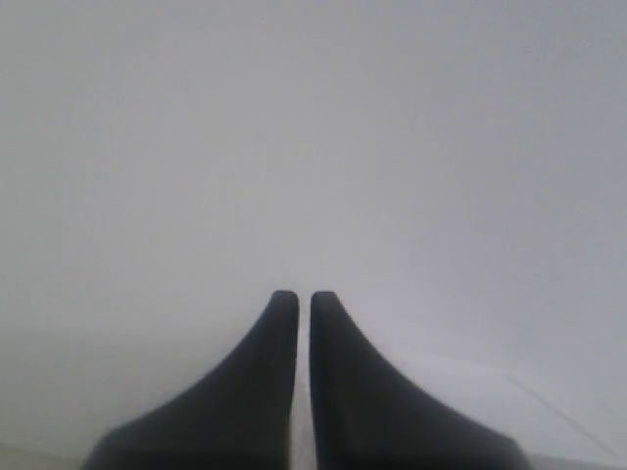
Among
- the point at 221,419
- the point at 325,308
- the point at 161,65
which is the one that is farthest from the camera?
the point at 161,65

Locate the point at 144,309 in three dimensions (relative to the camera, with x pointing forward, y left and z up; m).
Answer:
(0.591, 0.204, -0.118)

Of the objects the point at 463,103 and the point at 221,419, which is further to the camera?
the point at 463,103

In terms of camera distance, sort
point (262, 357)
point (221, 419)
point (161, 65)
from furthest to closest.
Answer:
point (161, 65) > point (262, 357) > point (221, 419)

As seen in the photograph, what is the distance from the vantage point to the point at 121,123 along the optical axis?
1.735ft

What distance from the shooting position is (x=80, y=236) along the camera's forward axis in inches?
22.24

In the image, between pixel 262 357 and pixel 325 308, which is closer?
pixel 262 357

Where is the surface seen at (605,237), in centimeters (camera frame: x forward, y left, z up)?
(55.7, -33.7, -2.8)

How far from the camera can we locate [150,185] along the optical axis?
54.6 centimetres

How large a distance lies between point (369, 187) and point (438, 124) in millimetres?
100

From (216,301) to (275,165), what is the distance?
18.4cm

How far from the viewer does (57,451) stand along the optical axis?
0.628 metres

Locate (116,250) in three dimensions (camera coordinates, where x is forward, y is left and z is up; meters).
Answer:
(0.570, 0.230, -0.043)

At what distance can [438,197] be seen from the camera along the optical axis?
21.45 inches

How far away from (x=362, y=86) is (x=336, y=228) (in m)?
0.161

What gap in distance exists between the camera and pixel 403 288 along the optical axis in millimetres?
575

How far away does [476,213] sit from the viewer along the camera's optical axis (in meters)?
0.549

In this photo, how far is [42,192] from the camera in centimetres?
54.8

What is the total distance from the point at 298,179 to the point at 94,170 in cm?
22.7

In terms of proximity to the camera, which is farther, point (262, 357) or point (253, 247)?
point (253, 247)

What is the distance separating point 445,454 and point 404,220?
0.510m

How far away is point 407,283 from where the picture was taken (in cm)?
57.3

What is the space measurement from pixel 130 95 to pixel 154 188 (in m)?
0.103
